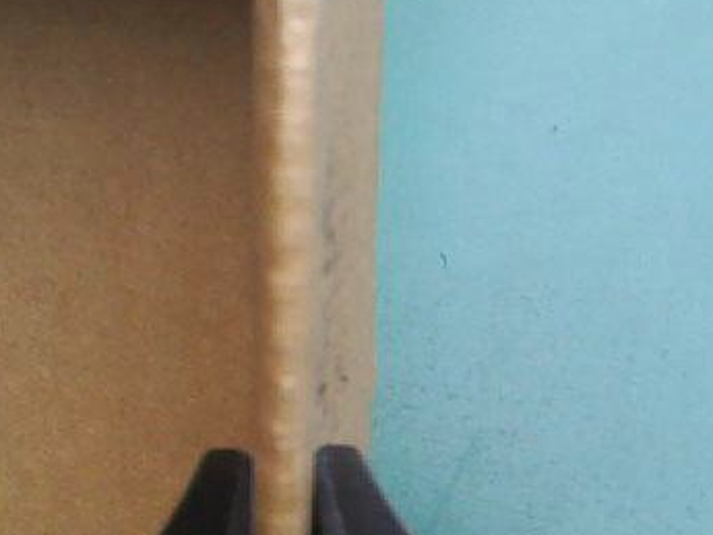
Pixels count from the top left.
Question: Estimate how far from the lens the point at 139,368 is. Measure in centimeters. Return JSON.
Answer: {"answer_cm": 20.0}

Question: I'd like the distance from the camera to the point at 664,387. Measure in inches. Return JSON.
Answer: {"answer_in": 17.8}

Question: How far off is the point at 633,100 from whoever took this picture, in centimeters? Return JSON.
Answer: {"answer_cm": 50.9}

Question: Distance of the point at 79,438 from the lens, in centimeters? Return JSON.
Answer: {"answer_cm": 20.3}

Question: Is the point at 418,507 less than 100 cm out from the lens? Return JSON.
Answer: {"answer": true}

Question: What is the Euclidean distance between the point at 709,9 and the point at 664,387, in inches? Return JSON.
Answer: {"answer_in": 7.7}

